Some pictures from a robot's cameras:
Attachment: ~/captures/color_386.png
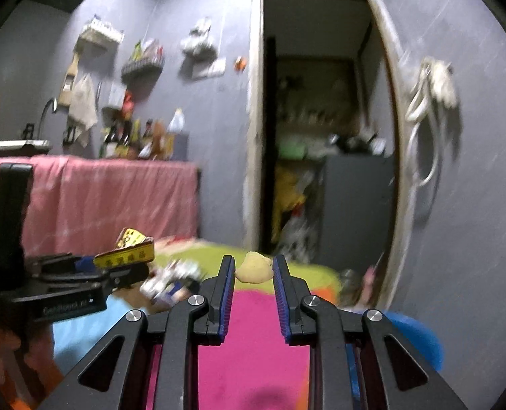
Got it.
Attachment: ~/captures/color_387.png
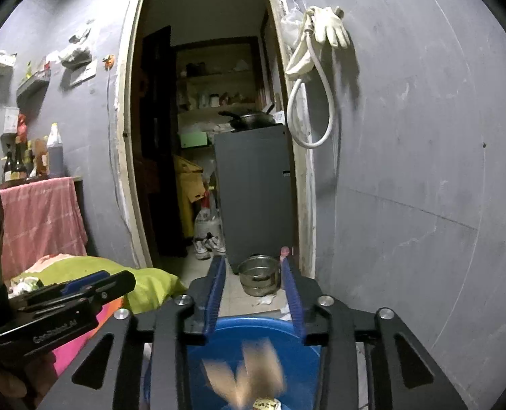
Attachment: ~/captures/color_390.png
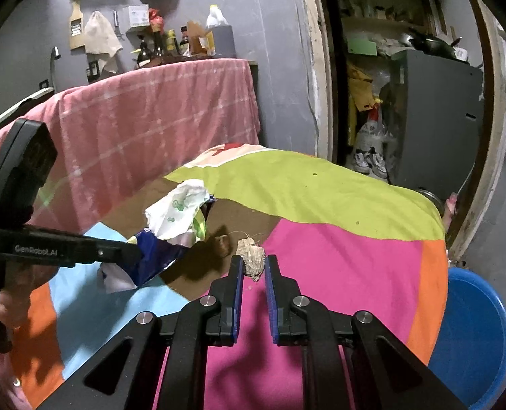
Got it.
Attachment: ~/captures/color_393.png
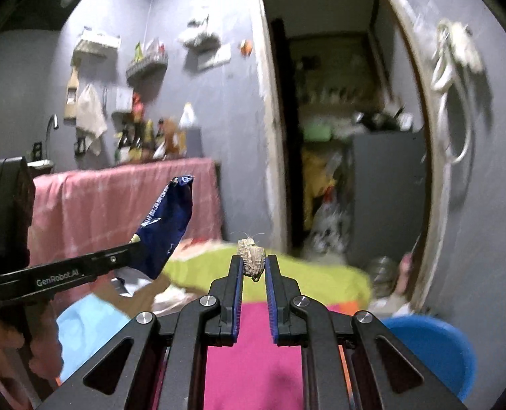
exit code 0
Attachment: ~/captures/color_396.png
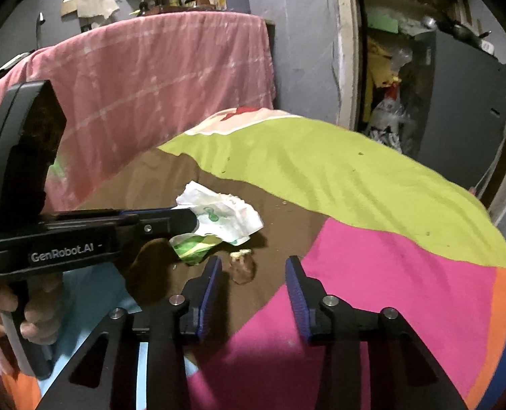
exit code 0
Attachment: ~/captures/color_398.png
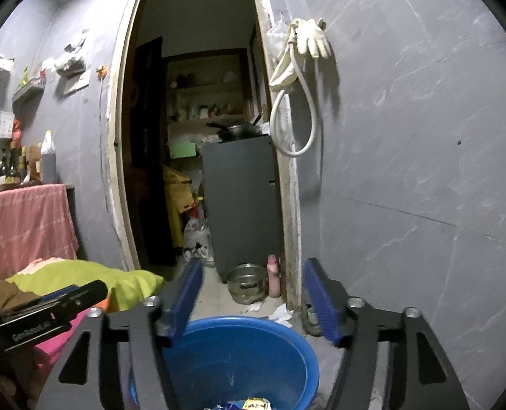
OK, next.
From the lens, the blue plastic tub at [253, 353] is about 32.7 cm away.
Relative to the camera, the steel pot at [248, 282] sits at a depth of 100.7 cm.
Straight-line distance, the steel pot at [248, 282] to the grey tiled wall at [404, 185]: 86.1 cm.
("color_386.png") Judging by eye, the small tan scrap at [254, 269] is 11.6 cm from the camera.
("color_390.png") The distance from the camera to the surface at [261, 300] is 16.1 cm.
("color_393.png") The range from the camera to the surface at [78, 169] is 66.7 cm.
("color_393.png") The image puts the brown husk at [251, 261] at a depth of 12.3 cm.
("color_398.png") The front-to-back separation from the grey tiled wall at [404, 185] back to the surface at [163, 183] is 109.8 cm.
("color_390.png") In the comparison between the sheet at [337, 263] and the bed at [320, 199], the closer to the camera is the sheet.
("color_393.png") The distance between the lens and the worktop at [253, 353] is 20.0 cm.
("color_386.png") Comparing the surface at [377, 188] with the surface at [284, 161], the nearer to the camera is the surface at [377, 188].
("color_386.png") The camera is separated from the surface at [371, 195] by 110.4 cm.
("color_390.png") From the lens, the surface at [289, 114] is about 70.1 cm away.
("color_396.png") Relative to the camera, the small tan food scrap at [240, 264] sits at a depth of 12.3 cm.
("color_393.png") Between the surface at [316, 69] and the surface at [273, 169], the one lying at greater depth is the surface at [316, 69].
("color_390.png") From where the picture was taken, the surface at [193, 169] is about 39.5 cm away.
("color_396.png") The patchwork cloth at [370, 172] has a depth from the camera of 19.1 cm.
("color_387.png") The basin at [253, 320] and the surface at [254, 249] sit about 86.4 cm from each other.
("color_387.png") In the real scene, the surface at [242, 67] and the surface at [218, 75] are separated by 25.3 cm, point to point.
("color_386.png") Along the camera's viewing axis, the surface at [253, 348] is 20.9 cm out.
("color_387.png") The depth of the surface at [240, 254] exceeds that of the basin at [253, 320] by 85.9 cm.
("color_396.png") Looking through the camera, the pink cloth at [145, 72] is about 25.2 cm away.
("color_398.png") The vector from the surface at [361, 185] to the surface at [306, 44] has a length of 45.7 cm.
